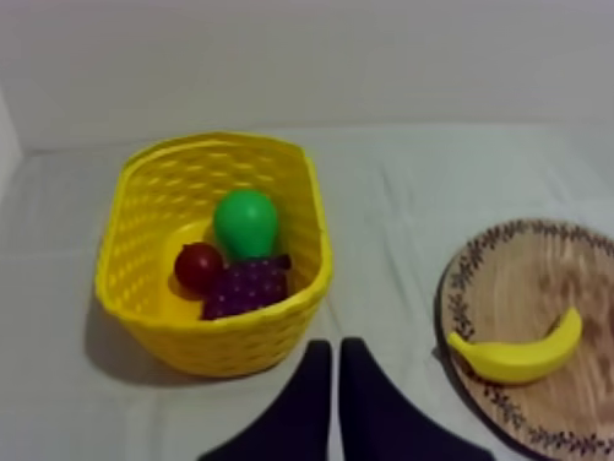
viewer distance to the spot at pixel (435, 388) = 38.7 centimeters
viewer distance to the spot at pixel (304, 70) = 61.7 centimeters
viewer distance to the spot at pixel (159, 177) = 46.9 centimeters
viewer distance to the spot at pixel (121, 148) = 64.2 centimeters
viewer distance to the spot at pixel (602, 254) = 48.6 centimeters
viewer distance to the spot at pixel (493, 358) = 36.8 centimeters
